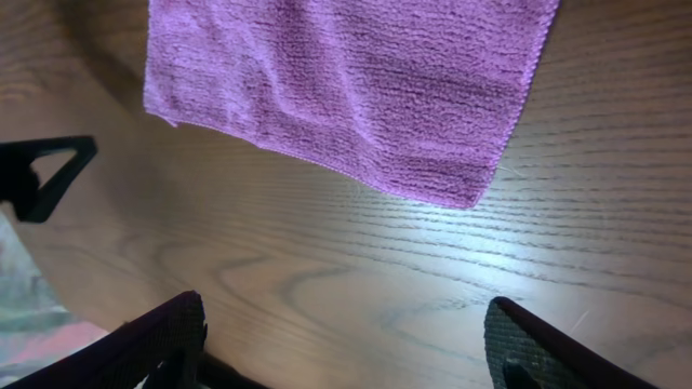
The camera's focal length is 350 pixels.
### Is the purple cloth located at 373,86 positioned to the left or right of the gripper in this frame?
A. right
B. left
A

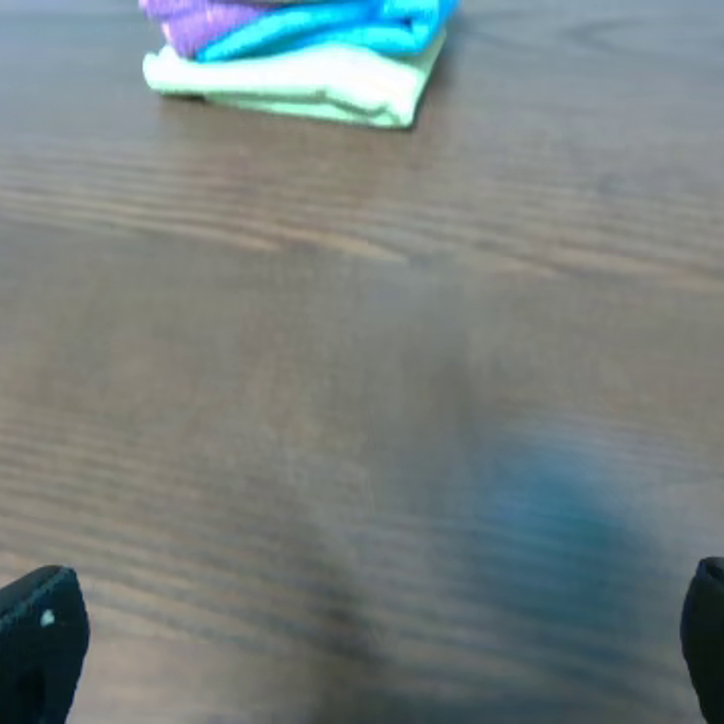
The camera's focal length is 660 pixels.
### Is the purple cloth located at 196,29 positioned to the left or right of the gripper in this frame?
A. left
B. right
A

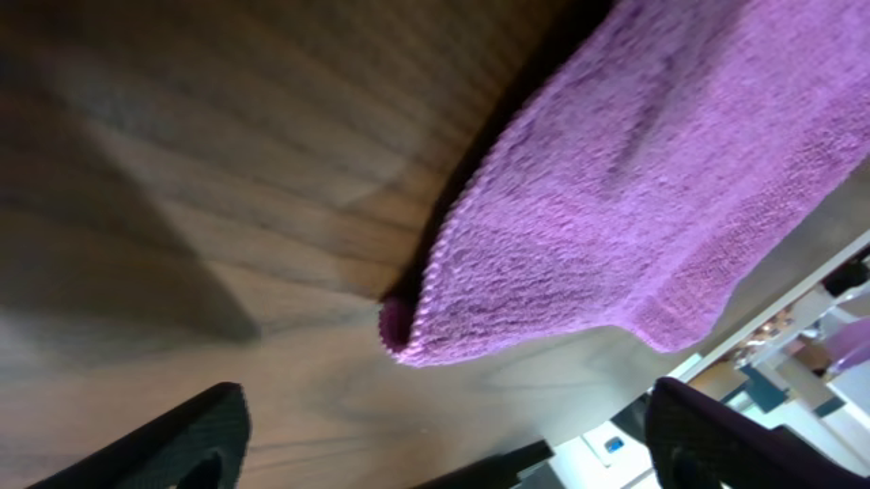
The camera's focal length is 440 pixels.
### Is the purple cloth located at 689,135 positioned to the left or right of the gripper in this frame?
A. right
B. left
A

